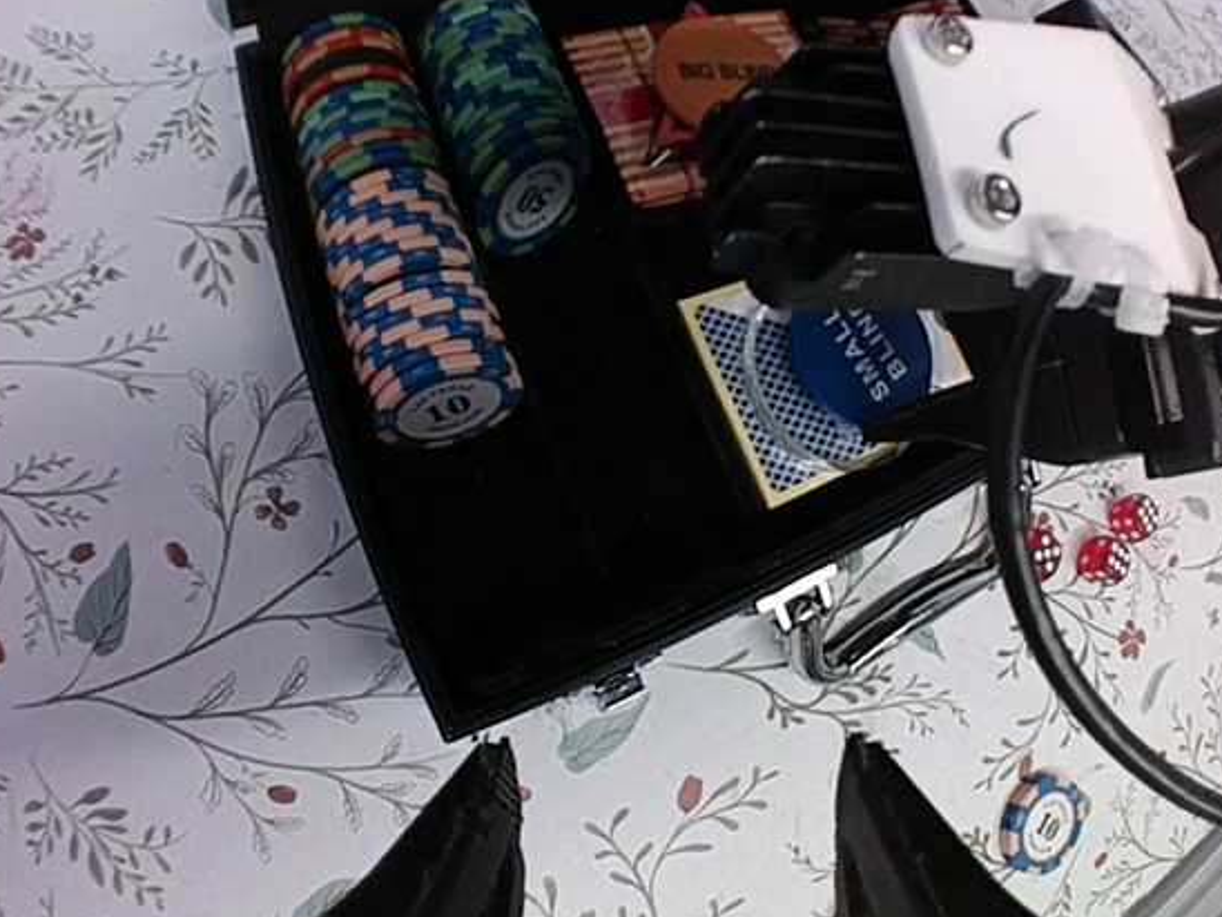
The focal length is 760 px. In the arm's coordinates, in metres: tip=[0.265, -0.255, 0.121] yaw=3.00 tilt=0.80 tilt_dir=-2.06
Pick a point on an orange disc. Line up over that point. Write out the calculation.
Orange disc: pixel (708, 59)
Going straight down, the gripper lands at: (566, 709)
Gap right in the picture: about 0.036 m
Gap up in the picture: about 0.189 m
Picture right, in the arm's axes = (cos(yaw), sin(yaw)) = (cos(3.00), sin(3.00)) = (-0.990, 0.141)
Picture up, in the arm's axes = (-sin(yaw), cos(yaw)) = (-0.141, -0.990)
Move = gap right * picture right + gap up * picture up = 0.036 * (-0.990, 0.141) + 0.189 * (-0.141, -0.990) = (-0.062, -0.182) m
Goal = tip + move = (0.265, -0.255) + (-0.062, -0.182) = (0.203, -0.437) m
Distance to move = sqrt((-0.062)^2 + (-0.182)^2) = 0.192 m
Already lined up (within 0.02 m)? 0.192 >= 0.02, so no
